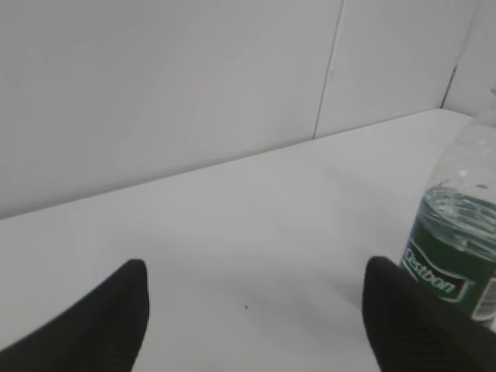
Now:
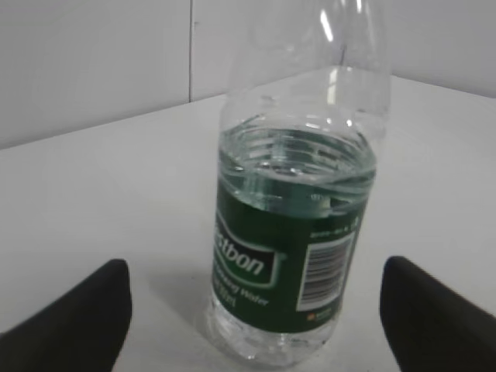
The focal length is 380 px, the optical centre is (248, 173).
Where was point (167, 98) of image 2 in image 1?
[298, 134]
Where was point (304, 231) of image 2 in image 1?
[490, 268]
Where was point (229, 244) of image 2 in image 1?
[427, 270]
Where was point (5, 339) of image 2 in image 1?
on the gripper
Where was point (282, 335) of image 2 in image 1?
hidden
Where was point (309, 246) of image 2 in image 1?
[491, 278]
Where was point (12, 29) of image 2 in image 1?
[212, 85]
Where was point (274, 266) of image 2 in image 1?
[463, 288]
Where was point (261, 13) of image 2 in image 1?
[381, 64]
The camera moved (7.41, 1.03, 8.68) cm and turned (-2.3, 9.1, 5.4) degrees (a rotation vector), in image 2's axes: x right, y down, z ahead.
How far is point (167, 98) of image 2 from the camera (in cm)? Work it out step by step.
In image 1: (298, 134)
Lens distortion: small
Without the rotation = (298, 134) rotated by (2.3, -9.1, -5.4) degrees = (233, 117)
Disparity in x = 233 - 167 = 66 px
Pixels from centre = 233 - 248 = -15 px
Depth = (focal length * move right - pixels from centre * move ahead) / disparity = (380 * 7.41 - (-15) * 8.68) / 66 = (2815.8 - (-130.2)) / 66 = 2946 / 66 = 44.6 cm
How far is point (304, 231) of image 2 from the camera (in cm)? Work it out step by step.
In image 1: (490, 268)
Lens distortion: small
Without the rotation = (490, 268) rotated by (2.3, -9.1, -5.4) degrees = (417, 227)
Disparity in x = 417 - 304 = 113 px
Pixels from centre = 417 - 248 = 169 px
Depth = (focal length * move right - pixels from centre * move ahead) / disparity = (380 * 7.41 - 169 * 8.68) / 113 = (2815.8 - 1466.92) / 113 = 1348.88 / 113 = 11.9 cm
